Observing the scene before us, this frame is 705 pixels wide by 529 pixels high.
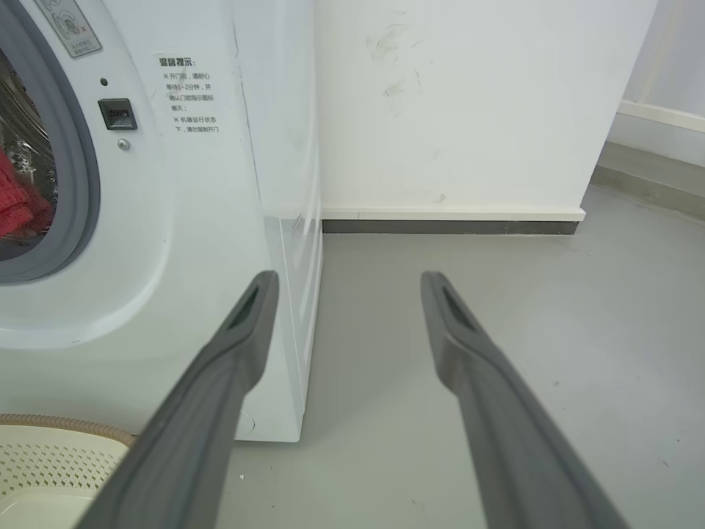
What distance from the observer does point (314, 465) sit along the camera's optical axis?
20.49 inches

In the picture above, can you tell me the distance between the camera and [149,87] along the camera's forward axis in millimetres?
225

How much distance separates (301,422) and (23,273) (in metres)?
0.39

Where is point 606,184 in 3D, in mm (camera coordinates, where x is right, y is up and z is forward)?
(863, 274, 1216)

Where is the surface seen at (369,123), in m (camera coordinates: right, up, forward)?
(0.040, 0.326, 0.823)

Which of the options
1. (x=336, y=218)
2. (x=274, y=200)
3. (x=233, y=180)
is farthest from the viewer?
(x=336, y=218)

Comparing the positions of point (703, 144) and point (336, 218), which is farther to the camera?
point (703, 144)

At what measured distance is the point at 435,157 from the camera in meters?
0.86

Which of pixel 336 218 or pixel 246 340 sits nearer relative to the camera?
pixel 246 340

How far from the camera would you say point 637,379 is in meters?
0.63

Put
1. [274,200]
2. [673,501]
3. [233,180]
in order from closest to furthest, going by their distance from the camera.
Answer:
[233,180] < [274,200] < [673,501]

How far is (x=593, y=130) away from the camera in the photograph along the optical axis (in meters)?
0.81

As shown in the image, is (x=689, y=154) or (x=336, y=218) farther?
(x=689, y=154)

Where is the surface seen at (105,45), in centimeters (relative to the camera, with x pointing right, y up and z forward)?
(-16.3, 14.5, 22.6)

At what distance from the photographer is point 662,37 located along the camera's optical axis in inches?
41.68

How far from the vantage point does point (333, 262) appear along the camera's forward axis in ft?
2.97

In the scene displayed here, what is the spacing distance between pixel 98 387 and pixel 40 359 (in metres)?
0.07

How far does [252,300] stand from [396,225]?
91.1 centimetres

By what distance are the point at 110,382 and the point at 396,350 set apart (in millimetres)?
460

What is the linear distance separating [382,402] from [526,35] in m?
0.75

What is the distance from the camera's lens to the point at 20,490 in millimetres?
462

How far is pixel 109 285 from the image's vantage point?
14.10 inches

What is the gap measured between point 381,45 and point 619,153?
40.80 inches
